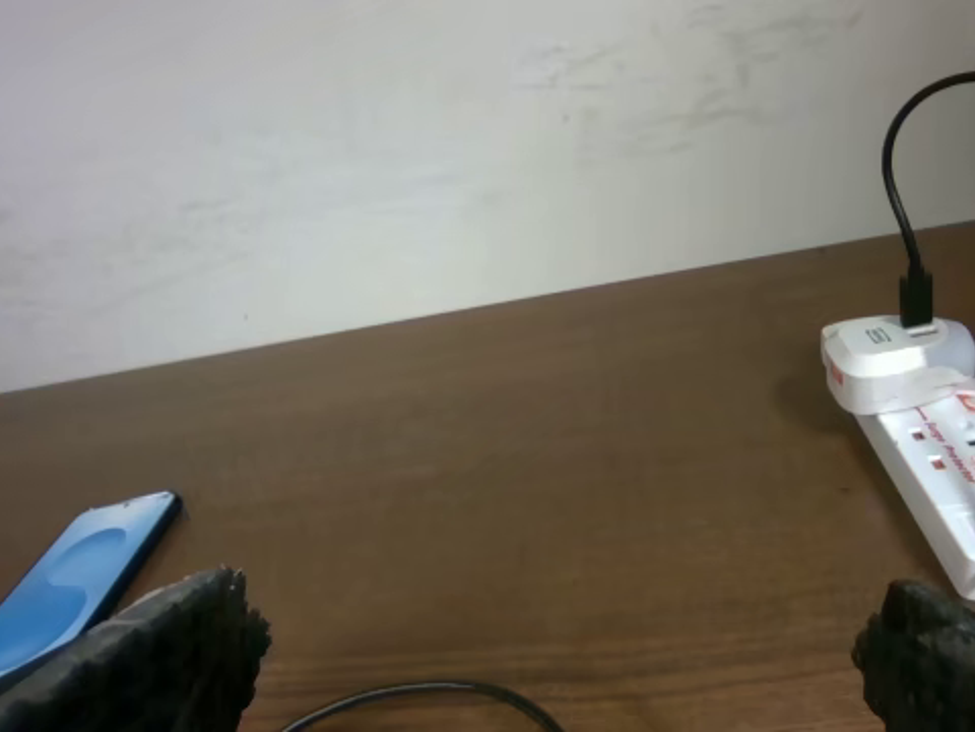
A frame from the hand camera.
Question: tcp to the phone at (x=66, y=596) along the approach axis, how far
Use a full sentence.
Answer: Ignoring sideways offset, the phone at (x=66, y=596) is ahead of the fingertips along the gripper's pointing direction by 210 mm.

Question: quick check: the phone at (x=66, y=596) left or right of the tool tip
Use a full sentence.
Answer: Aligning the TCP with the phone at (x=66, y=596) requires a shift to the left.

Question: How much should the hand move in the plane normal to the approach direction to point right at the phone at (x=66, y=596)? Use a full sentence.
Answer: In the tool frame, pointing the fingers straight at the phone at (x=66, y=596) calls for a shift of 288 mm to the left and 205 mm down.

